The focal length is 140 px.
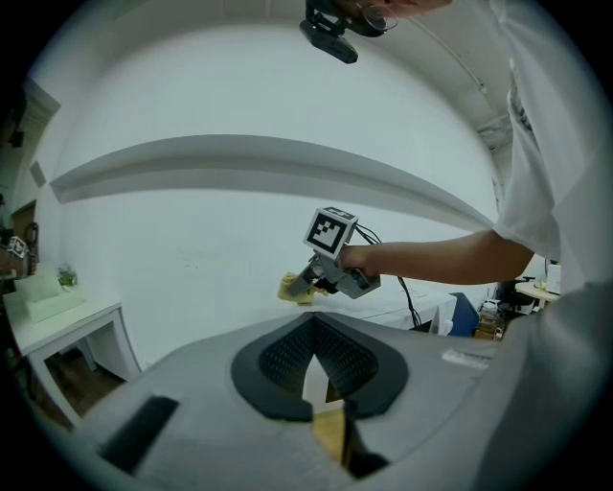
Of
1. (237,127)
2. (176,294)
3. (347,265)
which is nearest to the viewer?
(347,265)

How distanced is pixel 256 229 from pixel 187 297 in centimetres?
44.3

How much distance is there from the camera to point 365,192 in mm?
685

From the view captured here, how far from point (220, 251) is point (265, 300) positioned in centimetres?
27.9

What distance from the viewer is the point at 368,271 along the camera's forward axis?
0.238 meters

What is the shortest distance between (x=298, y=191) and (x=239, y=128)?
337 mm

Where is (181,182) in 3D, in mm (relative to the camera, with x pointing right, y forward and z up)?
(-582, 511, 280)

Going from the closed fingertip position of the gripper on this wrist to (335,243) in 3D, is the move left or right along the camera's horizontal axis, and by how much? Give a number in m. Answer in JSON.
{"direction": "right", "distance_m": 0.035}

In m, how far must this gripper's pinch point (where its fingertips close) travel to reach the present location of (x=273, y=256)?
0.504

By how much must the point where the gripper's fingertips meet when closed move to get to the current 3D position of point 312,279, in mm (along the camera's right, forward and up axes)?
(0, 153, -13)

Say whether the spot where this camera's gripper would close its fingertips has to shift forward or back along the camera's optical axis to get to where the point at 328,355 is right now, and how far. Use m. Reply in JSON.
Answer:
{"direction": "back", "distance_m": 0.024}

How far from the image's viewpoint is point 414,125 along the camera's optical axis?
616 millimetres

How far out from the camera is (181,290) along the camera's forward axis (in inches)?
19.99

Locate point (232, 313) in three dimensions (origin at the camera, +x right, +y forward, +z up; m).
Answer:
(-0.327, 0.548, -0.299)

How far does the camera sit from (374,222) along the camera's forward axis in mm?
692

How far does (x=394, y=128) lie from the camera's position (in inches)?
22.29

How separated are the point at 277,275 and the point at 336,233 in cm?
43.3

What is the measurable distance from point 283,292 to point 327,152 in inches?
20.71

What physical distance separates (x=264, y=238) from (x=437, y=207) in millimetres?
1151

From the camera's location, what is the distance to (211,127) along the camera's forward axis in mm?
382

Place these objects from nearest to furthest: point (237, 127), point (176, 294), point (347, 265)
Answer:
1. point (347, 265)
2. point (237, 127)
3. point (176, 294)

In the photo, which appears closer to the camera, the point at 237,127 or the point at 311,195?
the point at 237,127

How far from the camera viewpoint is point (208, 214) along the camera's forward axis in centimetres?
54.1

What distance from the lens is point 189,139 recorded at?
1.248 feet

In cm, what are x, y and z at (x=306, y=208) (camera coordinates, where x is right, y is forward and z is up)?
(-1.0, 62.1, 15.3)

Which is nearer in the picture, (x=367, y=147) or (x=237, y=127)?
(x=237, y=127)

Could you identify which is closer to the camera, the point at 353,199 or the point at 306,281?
the point at 306,281
